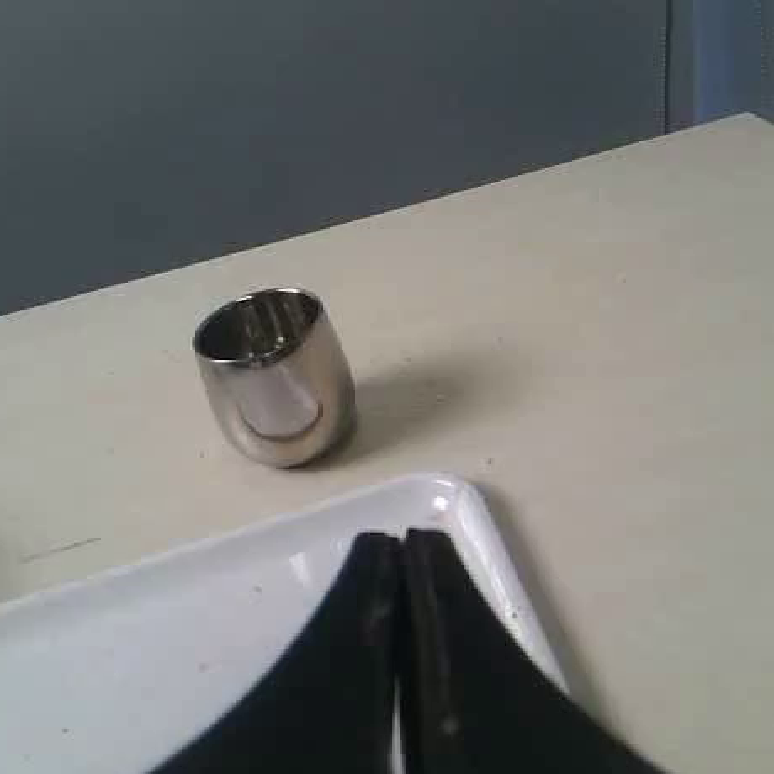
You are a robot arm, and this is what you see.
In photo terms, if a rope tied to the white tray at 58,694 is pulled leftwards, does the white tray at 58,694 move away from the centre or toward the centre? away from the centre
A person stands in front of the camera, facing it. Which of their hands, left or right, is farther from the white tray at 58,694? left
